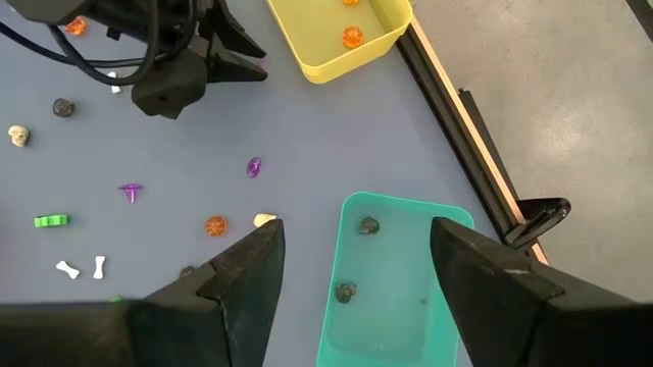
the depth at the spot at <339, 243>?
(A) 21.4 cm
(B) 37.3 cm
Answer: B
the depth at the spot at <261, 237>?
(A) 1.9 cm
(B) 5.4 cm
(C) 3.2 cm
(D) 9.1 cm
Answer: D
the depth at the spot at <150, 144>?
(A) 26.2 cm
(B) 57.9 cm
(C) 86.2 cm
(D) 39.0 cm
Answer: D
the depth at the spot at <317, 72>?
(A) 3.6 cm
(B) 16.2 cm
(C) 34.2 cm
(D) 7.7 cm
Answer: C
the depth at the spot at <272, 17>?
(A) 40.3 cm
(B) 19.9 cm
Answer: A
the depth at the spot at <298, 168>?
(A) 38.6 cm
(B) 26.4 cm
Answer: A
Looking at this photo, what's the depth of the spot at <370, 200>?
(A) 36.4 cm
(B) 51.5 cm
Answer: A
